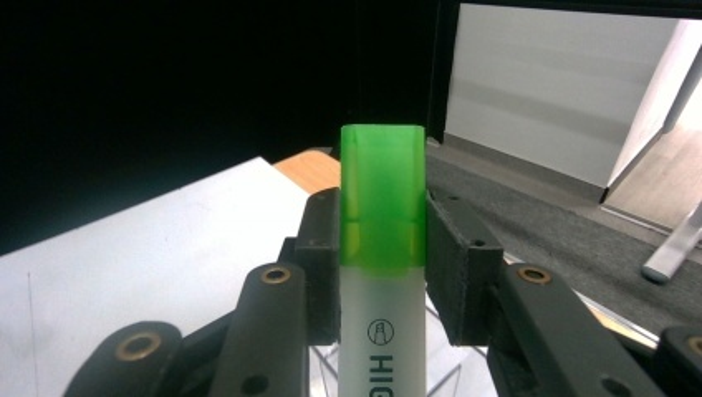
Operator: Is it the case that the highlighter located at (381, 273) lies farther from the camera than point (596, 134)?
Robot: no
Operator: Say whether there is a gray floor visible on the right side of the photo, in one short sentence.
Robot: Yes, a gray floor is visible on the right side.
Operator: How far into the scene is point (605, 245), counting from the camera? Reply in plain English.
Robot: The camera's distance to point (605, 245) comes out to 1264 mm.
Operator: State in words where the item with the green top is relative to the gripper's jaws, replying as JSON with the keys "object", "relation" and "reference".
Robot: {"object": "item with the green top", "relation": "between", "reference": "gripper's jaws"}
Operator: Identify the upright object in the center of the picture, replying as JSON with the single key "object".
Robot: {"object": "highlighter with a green cap"}
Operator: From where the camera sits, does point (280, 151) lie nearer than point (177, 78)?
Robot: no
